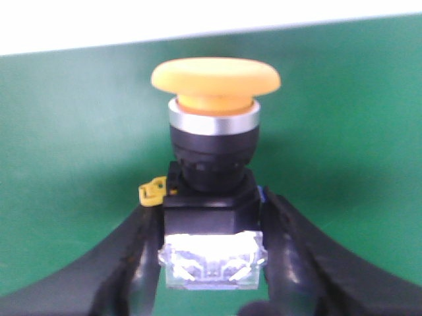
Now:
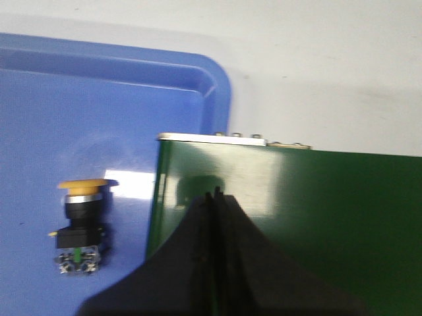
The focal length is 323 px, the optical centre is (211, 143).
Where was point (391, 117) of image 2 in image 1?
out of view
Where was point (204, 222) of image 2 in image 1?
on the gripper
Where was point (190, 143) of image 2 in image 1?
out of view
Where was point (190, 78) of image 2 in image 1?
out of view
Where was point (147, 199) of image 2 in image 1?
out of view
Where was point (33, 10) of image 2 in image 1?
out of view
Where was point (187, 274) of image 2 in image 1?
on the gripper
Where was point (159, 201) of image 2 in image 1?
out of view
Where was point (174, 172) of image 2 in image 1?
out of view
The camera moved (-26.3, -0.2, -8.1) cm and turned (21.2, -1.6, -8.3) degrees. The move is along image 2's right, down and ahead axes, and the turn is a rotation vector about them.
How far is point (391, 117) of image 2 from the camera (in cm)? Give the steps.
In image 1: out of view, so can't triangulate
Depth by eye ~ 30.2 cm
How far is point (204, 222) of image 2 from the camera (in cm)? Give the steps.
In image 1: it moves with the camera, so can't triangulate
Depth by eye ~ 9.8 cm
